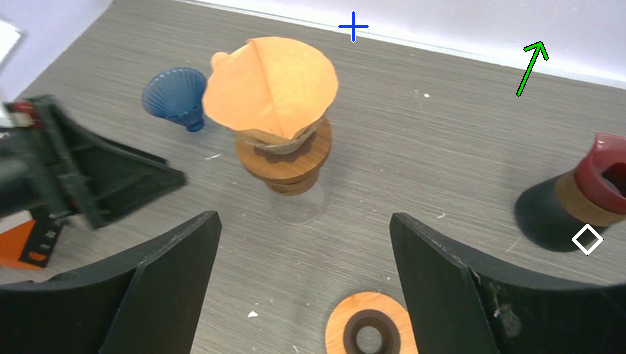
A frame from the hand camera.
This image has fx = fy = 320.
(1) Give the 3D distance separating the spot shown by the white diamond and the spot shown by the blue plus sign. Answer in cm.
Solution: Around 50.9 centimeters.
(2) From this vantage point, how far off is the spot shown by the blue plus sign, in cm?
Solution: I'd say 62.3 centimeters.
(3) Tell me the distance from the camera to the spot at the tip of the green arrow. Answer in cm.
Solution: It's 52.7 centimeters away.
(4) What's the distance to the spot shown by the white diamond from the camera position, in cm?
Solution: Somewhere near 35.8 centimeters.
